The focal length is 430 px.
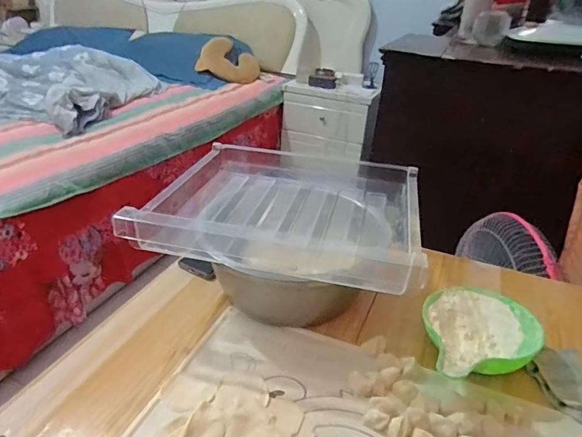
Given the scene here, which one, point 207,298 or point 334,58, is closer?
point 207,298

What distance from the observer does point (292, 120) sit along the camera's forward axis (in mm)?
2193

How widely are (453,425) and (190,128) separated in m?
1.381

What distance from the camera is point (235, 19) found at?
96.84 inches

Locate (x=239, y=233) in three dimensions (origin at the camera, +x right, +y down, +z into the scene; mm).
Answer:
(-75, 21, 622)

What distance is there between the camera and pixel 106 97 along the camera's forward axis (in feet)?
5.293

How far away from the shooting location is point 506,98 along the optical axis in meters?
1.032

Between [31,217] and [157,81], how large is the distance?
1.100 m

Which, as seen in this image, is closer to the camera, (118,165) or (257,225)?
(257,225)

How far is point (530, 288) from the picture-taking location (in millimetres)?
745

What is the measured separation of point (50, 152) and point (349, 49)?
5.304ft

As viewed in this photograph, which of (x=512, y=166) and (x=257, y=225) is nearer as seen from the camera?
(x=257, y=225)

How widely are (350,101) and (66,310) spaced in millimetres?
1502

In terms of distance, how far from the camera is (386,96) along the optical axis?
1.149 meters

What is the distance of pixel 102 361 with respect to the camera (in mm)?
573

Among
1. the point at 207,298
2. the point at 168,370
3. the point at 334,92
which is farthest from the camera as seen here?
the point at 334,92

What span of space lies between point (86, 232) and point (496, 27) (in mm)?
1281

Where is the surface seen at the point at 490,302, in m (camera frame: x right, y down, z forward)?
(0.289, 0.122, 0.631)

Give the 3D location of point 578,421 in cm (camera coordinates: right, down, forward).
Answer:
(33.5, 23.7, 50.9)

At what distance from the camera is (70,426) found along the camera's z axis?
0.483 meters

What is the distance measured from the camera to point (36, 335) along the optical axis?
1.165 m

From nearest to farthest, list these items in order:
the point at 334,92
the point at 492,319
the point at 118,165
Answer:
the point at 492,319
the point at 118,165
the point at 334,92

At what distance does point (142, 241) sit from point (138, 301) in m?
0.152
